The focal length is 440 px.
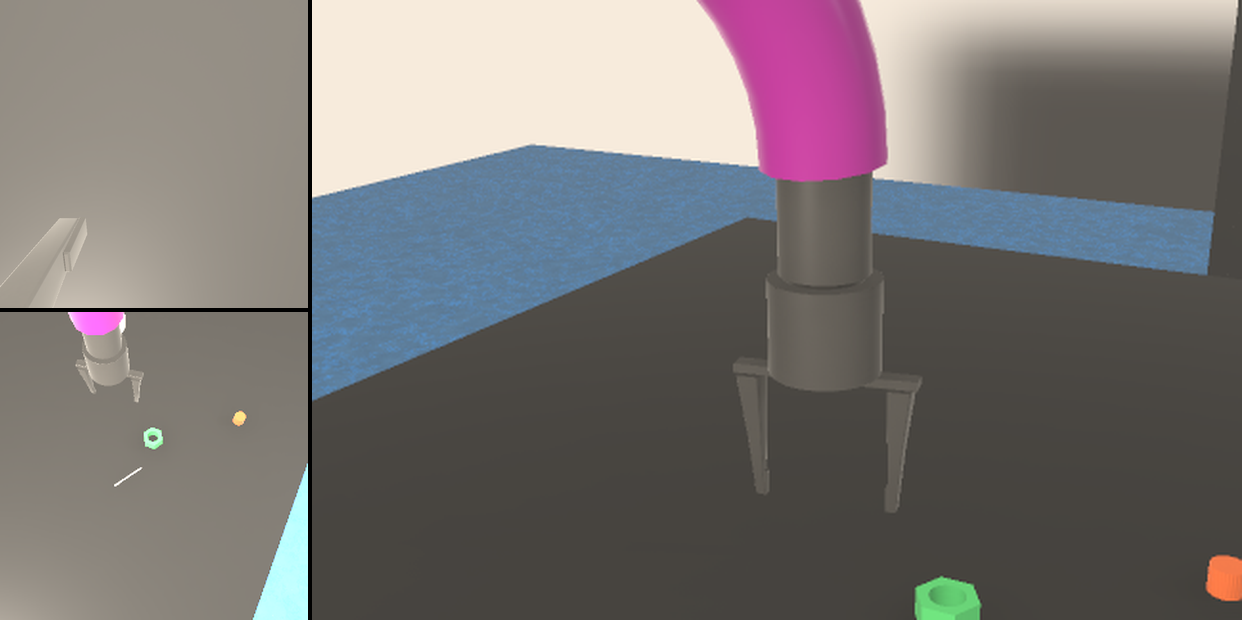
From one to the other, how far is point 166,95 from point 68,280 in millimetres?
79

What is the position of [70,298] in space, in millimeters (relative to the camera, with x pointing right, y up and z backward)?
(-31, -54, -168)

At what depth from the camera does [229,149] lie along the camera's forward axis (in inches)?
5.53

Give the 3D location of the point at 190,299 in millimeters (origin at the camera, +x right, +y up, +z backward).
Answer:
(14, -55, -164)

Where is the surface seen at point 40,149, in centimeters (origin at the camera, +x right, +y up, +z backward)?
(-3.6, 0.2, -14.6)

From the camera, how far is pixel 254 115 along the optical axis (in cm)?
13.6

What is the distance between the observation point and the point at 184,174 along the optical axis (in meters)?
0.145

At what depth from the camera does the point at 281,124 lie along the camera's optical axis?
13.6 cm

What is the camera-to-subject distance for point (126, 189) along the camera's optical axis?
5.86 inches

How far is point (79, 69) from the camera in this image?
0.135 metres

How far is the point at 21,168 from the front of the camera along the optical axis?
0.149 meters

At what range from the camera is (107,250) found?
158 mm

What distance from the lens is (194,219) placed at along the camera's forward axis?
15.1cm

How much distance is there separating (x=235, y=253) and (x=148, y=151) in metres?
0.049
